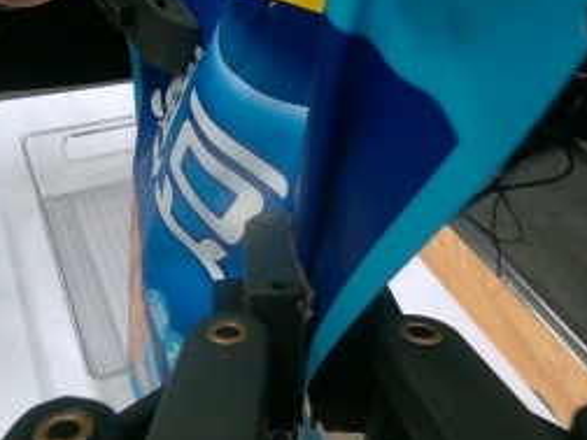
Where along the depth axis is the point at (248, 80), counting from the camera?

Roughly 4.2 inches.

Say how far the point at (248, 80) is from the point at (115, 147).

Roughly 18.5 inches.

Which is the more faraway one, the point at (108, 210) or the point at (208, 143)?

The point at (108, 210).

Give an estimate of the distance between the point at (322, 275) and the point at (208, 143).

Roughly 2.6 inches.

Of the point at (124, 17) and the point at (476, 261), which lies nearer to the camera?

The point at (124, 17).

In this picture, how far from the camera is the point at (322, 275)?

Roughly 3.2 inches.

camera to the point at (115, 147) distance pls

Roughly 21.1 inches.

